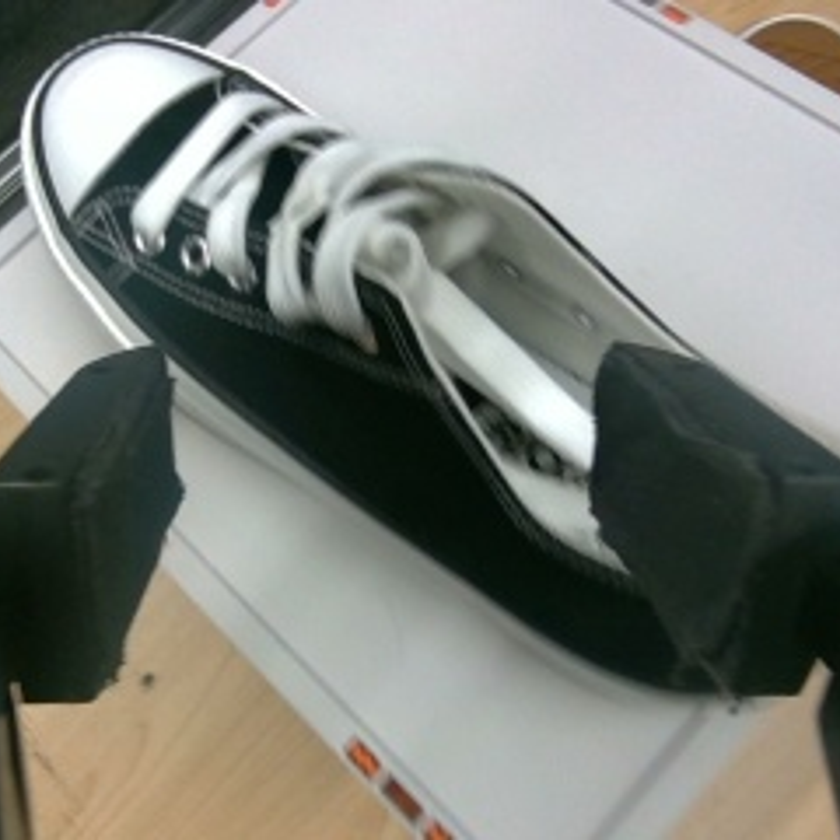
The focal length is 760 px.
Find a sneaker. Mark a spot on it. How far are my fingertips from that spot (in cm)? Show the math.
Where the fingertips would meet: pixel (370, 387), depth ≈ 10.8 cm
Sneaker: pixel (369, 302), depth ≈ 17.7 cm
Forward = object depth - fingertip depth = 17.7 - 10.8 = 6.9 cm
Right of the fingertips ≈ 0.3 cm
Down from the fingertips ≈ -2.3 cm
Straight-line distance = √(forward² + right² + down²) = √(6.9² + 0.3² + (-2.3)²) = 7.3 cm
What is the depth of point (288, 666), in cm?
20.2
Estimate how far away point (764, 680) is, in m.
0.08
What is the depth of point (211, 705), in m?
0.36
